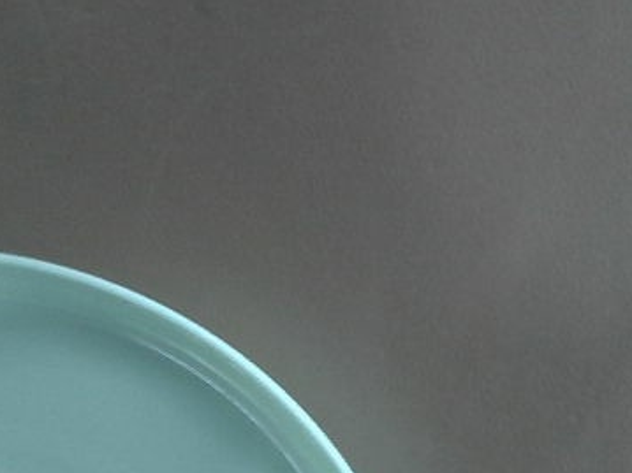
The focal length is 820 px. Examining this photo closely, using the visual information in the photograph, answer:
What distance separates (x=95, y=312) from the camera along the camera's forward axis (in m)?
0.165

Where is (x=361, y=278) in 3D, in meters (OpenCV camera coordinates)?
(0.009, 0.008, 0.163)

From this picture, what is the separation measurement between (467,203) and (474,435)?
4.6cm

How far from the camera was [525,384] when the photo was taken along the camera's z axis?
159 millimetres

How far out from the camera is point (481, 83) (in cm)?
15.9

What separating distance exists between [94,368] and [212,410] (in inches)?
0.99

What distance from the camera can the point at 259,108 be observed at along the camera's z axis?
0.165 m

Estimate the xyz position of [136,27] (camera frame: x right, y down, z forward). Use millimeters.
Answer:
(-35, -41, 168)

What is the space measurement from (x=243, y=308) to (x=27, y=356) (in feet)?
0.146

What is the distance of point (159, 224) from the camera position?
6.62 inches

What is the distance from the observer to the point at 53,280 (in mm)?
165

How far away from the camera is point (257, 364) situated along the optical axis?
166 mm

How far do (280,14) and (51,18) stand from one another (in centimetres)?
4.6

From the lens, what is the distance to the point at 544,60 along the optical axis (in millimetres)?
157

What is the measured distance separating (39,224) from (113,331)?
0.090 ft

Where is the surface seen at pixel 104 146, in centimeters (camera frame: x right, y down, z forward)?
(-4.3, -1.8, 16.9)

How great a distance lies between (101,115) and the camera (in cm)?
16.9

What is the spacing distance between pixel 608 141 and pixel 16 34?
4.69 inches
